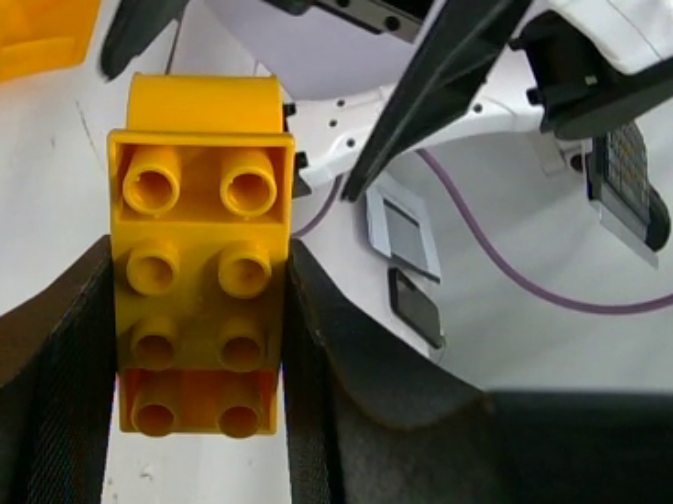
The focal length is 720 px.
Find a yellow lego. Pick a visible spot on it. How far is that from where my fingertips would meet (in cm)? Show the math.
Where the fingertips would meet: pixel (201, 249), depth ≈ 14.9 cm
Yellow lego: pixel (202, 158), depth ≈ 12.5 cm
Ahead = object depth − fingertip depth = 12.5 − 14.9 = -2.4 cm
Right of the fingertips ≈ 0.1 cm
Down from the fingertips ≈ -1.9 cm
Distance = √(ahead² + right² + down²) = √((-2.4)² + 0.1² + (-1.9)²) = 3.1 cm
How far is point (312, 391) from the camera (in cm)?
9.0
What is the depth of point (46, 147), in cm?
58.2
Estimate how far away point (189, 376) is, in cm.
13.7
